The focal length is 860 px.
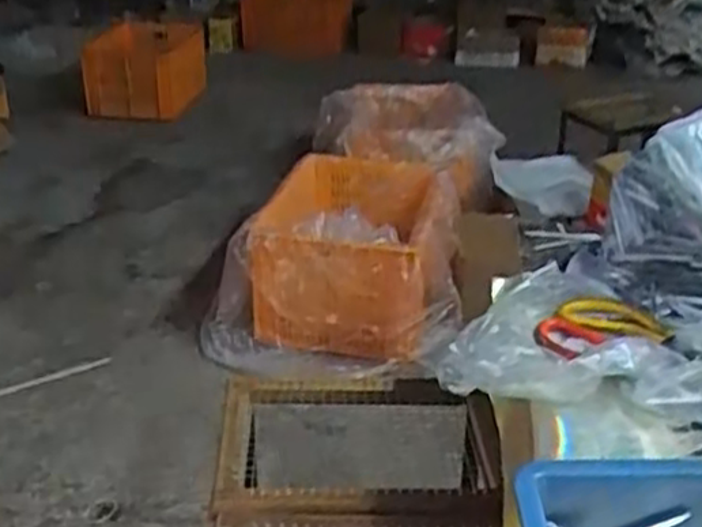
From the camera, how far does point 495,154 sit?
2.380 meters

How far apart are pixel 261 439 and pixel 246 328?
0.355 meters

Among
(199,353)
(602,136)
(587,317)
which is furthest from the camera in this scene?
(602,136)

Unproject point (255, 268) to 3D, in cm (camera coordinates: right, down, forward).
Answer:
(-18.5, 1.0, 166.1)

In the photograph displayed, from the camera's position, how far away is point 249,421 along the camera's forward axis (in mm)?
1016

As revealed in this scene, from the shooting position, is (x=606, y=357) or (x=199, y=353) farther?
(x=199, y=353)

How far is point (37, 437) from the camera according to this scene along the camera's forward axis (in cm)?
147.4

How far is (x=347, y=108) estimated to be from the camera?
91.98 inches

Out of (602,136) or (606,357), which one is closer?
(606,357)

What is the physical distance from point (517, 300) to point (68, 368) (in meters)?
1.198

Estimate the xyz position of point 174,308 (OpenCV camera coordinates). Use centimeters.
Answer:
(-40.3, 10.3, 197.3)

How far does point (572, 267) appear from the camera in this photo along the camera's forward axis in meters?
0.960

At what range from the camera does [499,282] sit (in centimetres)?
92.0

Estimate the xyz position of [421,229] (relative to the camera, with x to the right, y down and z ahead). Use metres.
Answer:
(0.130, -0.063, 1.605)

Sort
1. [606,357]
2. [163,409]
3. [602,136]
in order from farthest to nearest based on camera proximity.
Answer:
[602,136]
[163,409]
[606,357]

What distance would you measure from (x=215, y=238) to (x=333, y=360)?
2.317 feet

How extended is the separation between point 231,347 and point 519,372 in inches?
44.11

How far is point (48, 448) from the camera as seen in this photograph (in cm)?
144.7

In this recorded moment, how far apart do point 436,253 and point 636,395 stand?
944mm

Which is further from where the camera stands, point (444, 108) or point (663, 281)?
point (444, 108)

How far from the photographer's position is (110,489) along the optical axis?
4.561ft

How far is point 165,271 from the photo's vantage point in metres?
2.271

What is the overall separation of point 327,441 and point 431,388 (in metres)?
0.416
